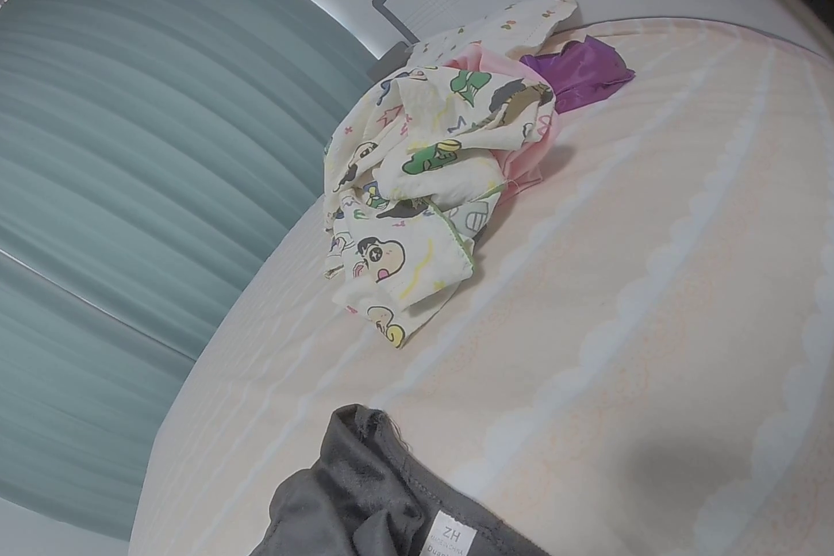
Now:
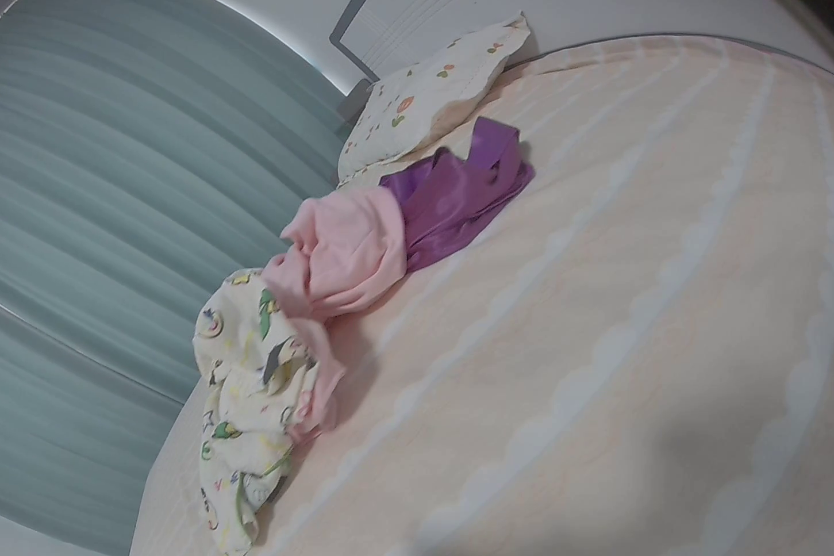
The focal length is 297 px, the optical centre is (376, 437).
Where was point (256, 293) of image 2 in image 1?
[453, 72]
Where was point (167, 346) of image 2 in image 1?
[184, 299]
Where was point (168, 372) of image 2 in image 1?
[182, 329]
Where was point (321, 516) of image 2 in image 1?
[580, 215]
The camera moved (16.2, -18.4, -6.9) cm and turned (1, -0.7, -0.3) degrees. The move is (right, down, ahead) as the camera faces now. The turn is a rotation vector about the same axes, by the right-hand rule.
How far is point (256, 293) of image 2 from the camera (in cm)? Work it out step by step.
In image 1: (453, 72)
Lens distortion: too large to triangulate
Estimated depth ≈ 21.3 cm
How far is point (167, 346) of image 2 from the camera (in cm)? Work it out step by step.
In image 1: (184, 299)
Lens distortion: too large to triangulate
Estimated depth ≈ 128.6 cm
